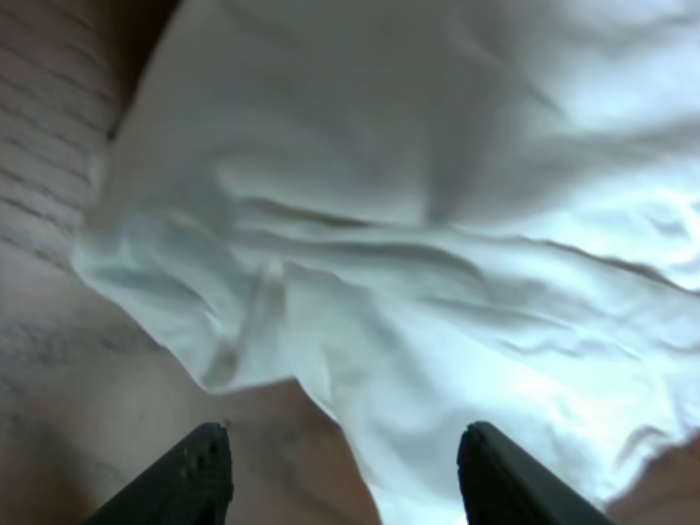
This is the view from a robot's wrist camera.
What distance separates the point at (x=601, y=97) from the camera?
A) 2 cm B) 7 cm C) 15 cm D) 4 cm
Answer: C) 15 cm
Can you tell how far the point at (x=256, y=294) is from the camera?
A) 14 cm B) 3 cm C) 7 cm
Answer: A) 14 cm
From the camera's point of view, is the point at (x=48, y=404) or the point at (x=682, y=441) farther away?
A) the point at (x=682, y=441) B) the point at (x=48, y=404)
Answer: A) the point at (x=682, y=441)
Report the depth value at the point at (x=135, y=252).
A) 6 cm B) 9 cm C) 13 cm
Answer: C) 13 cm
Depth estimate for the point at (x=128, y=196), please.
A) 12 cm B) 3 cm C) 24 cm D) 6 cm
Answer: A) 12 cm
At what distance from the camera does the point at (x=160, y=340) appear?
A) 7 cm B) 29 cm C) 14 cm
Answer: C) 14 cm
